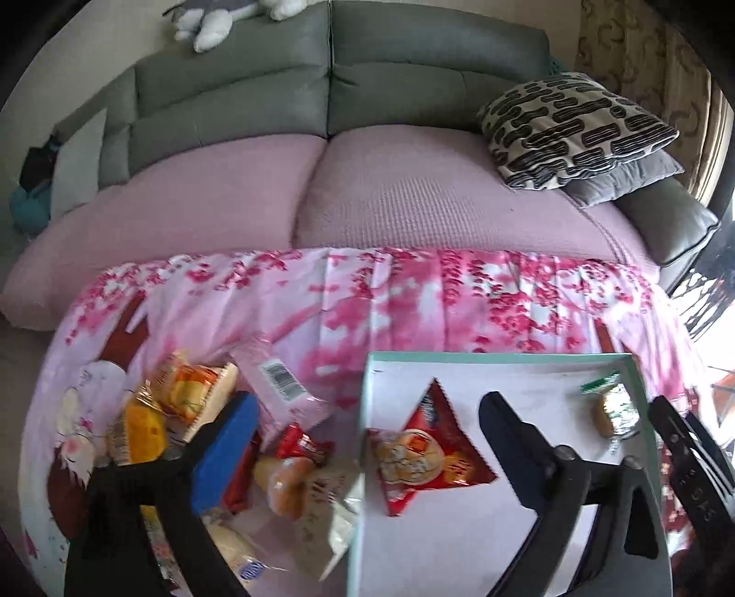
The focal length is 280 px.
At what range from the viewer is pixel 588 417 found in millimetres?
195

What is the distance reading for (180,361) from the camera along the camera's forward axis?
197 millimetres

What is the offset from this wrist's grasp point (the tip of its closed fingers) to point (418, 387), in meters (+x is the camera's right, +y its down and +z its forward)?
(0.043, 0.024, 0.092)

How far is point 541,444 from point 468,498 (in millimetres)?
141

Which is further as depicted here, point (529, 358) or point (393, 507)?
point (529, 358)

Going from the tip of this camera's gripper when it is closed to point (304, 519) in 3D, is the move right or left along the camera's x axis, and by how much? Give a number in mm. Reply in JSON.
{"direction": "left", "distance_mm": 39}

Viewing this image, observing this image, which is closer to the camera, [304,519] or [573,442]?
[304,519]

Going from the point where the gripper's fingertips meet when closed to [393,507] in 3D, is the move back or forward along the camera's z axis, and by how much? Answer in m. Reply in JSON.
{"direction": "forward", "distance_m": 0.029}

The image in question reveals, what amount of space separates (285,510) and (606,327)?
39.0cm

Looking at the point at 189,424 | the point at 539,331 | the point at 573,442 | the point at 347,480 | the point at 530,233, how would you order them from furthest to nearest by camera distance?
the point at 530,233
the point at 539,331
the point at 573,442
the point at 189,424
the point at 347,480

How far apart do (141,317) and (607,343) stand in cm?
56.6

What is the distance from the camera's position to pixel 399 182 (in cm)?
42.7

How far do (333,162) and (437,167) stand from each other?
8.68 inches

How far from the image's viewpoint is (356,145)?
569mm

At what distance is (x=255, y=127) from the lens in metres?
0.655

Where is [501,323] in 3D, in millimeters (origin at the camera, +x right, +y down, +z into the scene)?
(136, 8, 261)

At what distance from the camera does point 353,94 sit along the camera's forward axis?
0.626 m

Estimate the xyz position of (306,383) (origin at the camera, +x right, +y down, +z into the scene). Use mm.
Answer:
(-51, 57, 230)

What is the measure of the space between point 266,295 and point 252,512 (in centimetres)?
21.1

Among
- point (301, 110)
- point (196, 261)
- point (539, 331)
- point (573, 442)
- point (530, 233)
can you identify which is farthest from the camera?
point (301, 110)

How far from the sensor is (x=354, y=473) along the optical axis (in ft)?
0.462

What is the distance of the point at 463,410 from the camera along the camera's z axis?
0.683 ft

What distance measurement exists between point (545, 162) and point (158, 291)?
2.092ft

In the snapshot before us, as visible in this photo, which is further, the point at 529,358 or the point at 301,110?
the point at 301,110

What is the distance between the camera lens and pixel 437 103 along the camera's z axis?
61.9cm

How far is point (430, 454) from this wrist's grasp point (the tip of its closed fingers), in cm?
6.0

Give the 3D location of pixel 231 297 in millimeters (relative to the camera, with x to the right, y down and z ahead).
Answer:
(-148, -20, 283)
